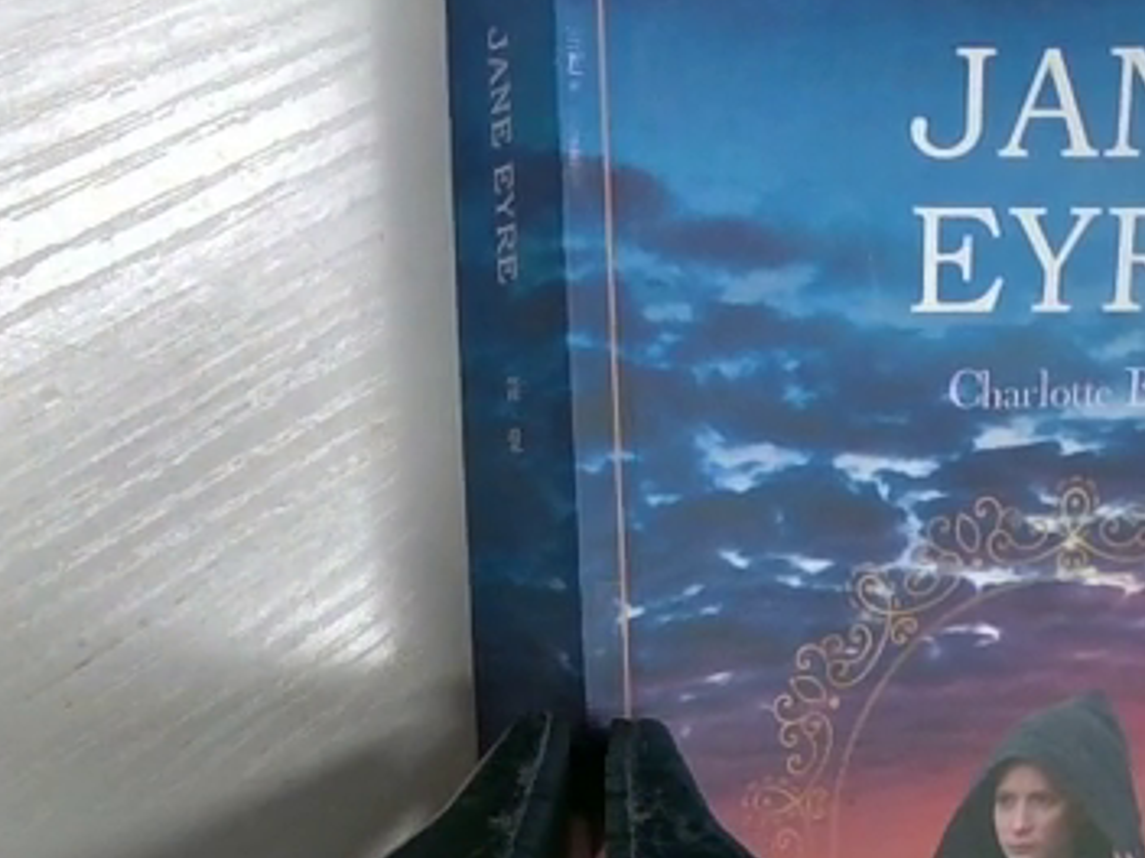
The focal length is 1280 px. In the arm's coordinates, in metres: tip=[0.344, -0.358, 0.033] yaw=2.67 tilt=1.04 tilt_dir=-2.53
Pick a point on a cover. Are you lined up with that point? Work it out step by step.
Cover: at (990, 209)
Where the gripper would land if it went straight down: (588, 741)
Gap right in the image ≈ 0.029 m
Gap up in the image ≈ 0.059 m
Image right, in the arm's axes = (cos(yaw), sin(yaw)) = (cos(2.67), sin(2.67)) = (-0.891, 0.454)
Image up, in the arm's axes = (-sin(yaw), cos(yaw)) = (-0.454, -0.891)
Move = gap right × image right + gap up × image up = 0.029 × (-0.891, 0.454) + 0.059 × (-0.454, -0.891) = (-0.053, -0.039) m
New position = tip + move = (0.344, -0.358) + (-0.053, -0.039) = (0.291, -0.397) m
Distance to move = √((-0.053)² + (-0.039)²) = 0.066 m
Lined up (within 0.02 m)? 0.066 ≥ 0.02, so no
